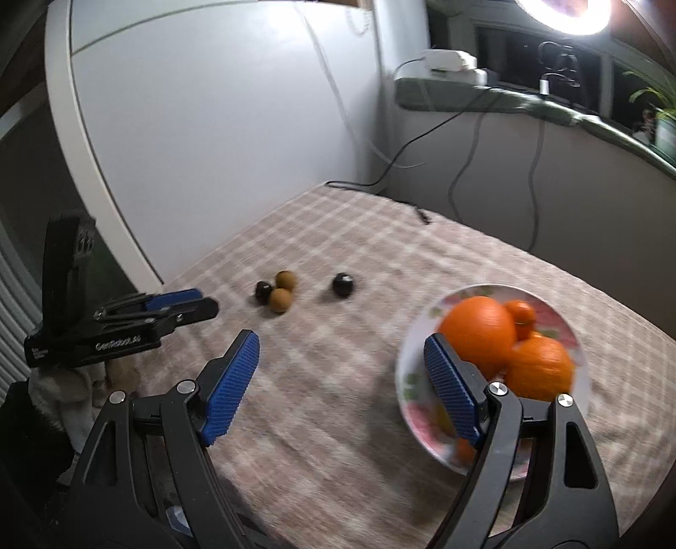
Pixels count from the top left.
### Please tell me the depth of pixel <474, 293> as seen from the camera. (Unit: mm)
Somewhere near 220 millimeters.

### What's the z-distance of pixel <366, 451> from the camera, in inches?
Roughly 6 inches.

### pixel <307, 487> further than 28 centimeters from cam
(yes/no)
no

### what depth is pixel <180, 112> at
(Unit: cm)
I'd say 27 centimeters.

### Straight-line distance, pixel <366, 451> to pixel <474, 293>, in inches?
roughly 7 inches

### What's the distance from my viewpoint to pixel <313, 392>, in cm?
20 centimeters from the camera.

